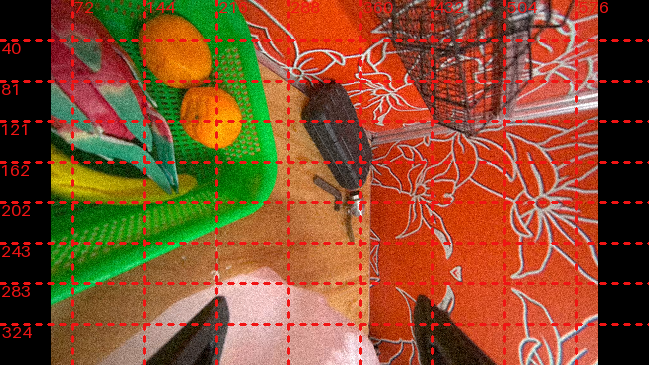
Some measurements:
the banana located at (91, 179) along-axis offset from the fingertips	5 inches.
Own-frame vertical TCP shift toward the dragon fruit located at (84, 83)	Up.
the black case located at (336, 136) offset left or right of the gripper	Right by 2 inches.
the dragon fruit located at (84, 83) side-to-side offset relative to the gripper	Left by 7 inches.
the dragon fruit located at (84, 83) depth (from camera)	7 inches.
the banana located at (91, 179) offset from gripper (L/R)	Left by 9 inches.
